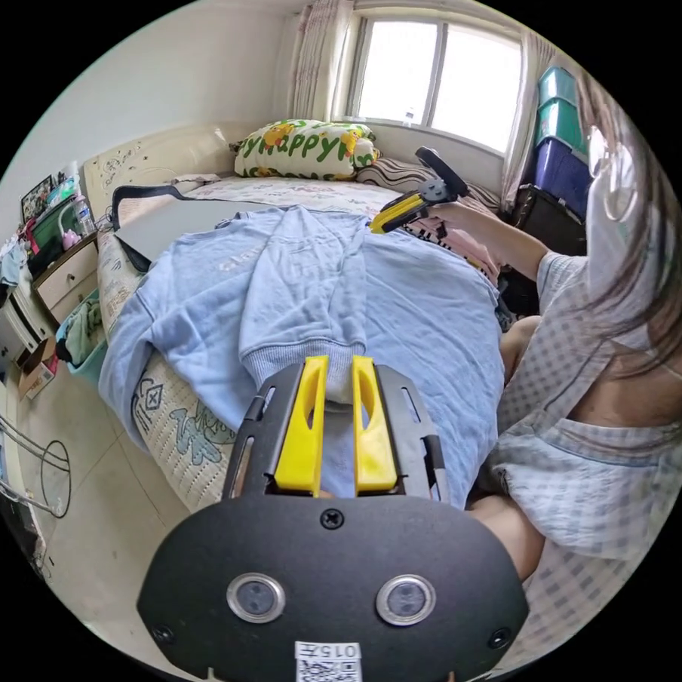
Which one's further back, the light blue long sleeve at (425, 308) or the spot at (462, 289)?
the spot at (462, 289)

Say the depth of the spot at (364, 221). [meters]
0.584 meters

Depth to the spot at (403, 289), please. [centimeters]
36.8 centimeters

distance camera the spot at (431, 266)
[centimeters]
44.9 centimeters

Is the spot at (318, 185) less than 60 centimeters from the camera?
no

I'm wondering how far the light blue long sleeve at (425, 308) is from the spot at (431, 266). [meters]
0.173 meters

